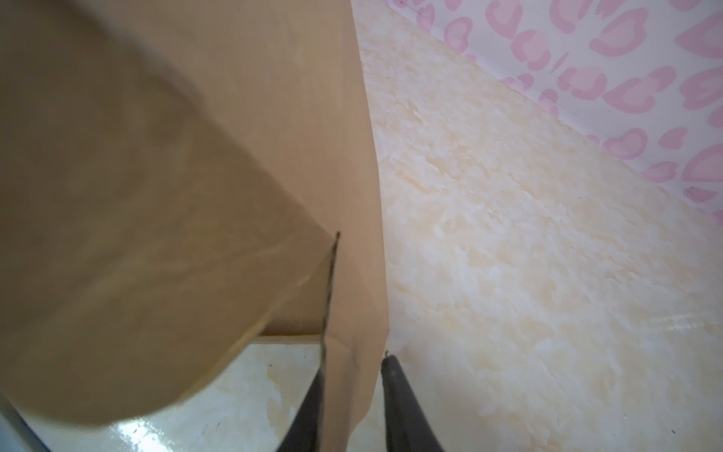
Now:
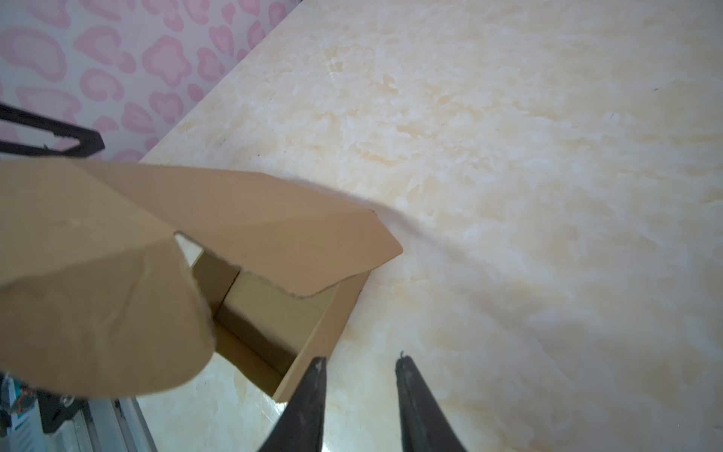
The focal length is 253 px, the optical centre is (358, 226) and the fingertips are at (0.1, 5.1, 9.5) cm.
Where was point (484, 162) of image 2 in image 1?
[496, 215]
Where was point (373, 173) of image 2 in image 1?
[410, 195]
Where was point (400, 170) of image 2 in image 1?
[434, 200]
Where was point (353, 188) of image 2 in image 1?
[392, 204]
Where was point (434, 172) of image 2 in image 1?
[461, 211]
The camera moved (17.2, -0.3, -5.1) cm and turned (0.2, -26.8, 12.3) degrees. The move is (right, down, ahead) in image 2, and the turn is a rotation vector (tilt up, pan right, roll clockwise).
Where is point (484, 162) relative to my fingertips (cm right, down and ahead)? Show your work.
Match in image 1: (496, 215)
Lens distortion: small
Corrected for the turn = (496, 215) rotated by (-0.2, 26.8, -12.3) degrees = (713, 148)
Parallax in x = 713 − 484 = 229 px
Pixels from centre = 713 − 358 = 355 px
Depth = (focal length × move right − pixels from centre × move ahead) ÷ parallax = (253 × 17.2 − 355 × (-5.1)) ÷ 229 = (4351.6 − (-1810.5)) ÷ 229 = 6162.1 ÷ 229 = 26.9 cm
Right of the camera ≈ 13.4 cm
Down from the camera ≈ -6.4 cm
Offset = (right, down, depth) − fingertips = (13.4, -6.4, 26.9) − (0.1, 5.1, 9.5) = (13.3, -11.5, 17.4) cm
Between the fingers? no
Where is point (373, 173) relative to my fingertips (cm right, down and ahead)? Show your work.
Match in image 1: (410, 195)
Lens distortion: small
Corrected for the turn = (410, 195) rotated by (-0.2, 26.8, -12.3) degrees = (546, 161)
Parallax in x = 546 − 373 = 173 px
Pixels from centre = 546 − 358 = 188 px
Depth = (focal length × move right − pixels from centre × move ahead) ÷ parallax = (253 × 17.2 − 188 × (-5.1)) ÷ 173 = (4351.6 − (-958.8)) ÷ 173 = 5310.4 ÷ 173 = 30.7 cm
Right of the camera ≈ 1.8 cm
Down from the camera ≈ -6.0 cm
Offset = (right, down, depth) − fingertips = (1.8, -6.0, 30.7) − (0.1, 5.1, 9.5) = (1.7, -11.1, 21.2) cm
Between the fingers? no
